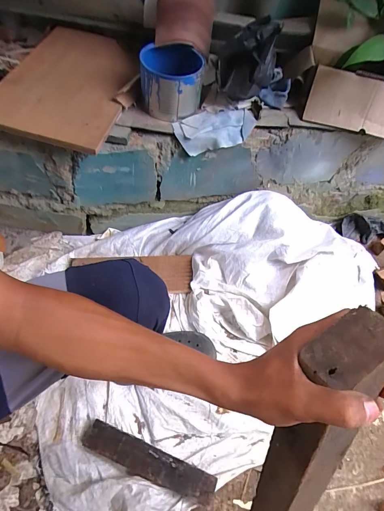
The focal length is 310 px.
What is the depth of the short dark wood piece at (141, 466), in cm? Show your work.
Endpoints: (84, 431), (212, 496)
Actual size ≈ 33.0 cm
Size in pixels = √((212 - 84)² + (496 - 431)²) = 144 px
Distance = focal length × actual size / size in pixels = 310 × 33.0 / 144 = 71.0 cm
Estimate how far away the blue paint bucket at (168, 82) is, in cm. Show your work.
Endpoints: (171, 44), (171, 122)
Actual size ≈ 19.6 cm
Size in pixels = 122 - 44 = 78 px
Distance = focal length × actual size / size in pixels = 310 × 19.6 / 78 = 77.9 cm
